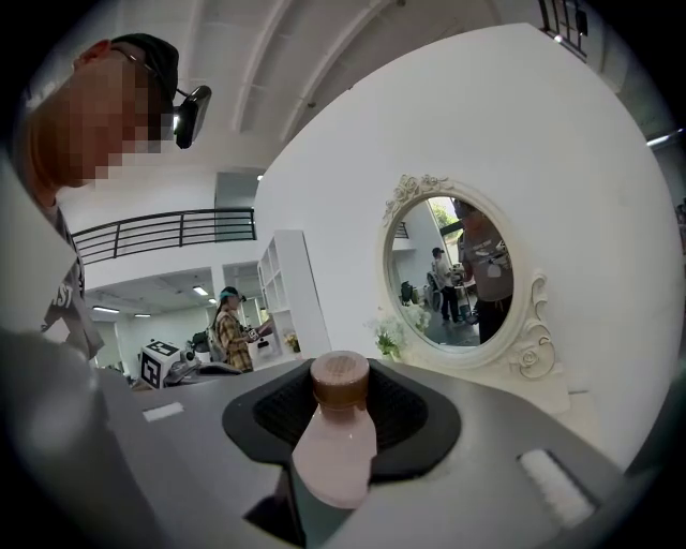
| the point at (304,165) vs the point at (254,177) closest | the point at (304,165) |
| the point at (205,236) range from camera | 3.0 metres |
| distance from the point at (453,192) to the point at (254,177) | 5.7 metres |
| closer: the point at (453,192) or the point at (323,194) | the point at (453,192) |
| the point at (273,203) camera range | 2.2 metres |
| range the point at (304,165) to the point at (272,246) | 0.8 metres |
